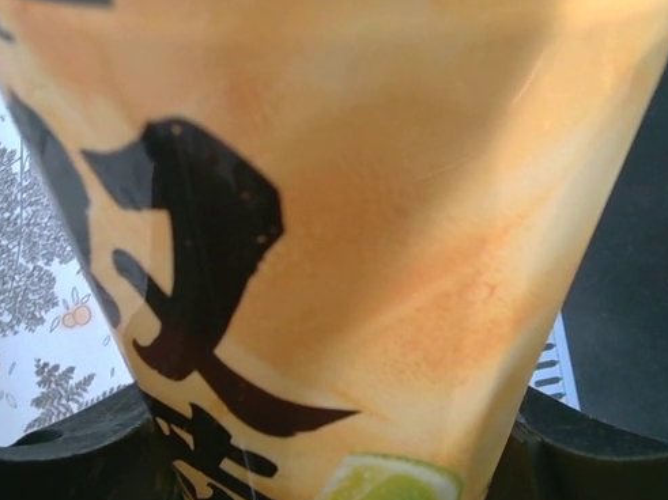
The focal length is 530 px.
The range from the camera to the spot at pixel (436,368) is 6 cm.
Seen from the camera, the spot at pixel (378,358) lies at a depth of 6 cm.
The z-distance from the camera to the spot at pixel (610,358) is 35 cm.
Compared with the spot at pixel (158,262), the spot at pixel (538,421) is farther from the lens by 3 cm.
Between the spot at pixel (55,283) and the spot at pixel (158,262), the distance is 29 cm.
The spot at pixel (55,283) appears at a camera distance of 31 cm.
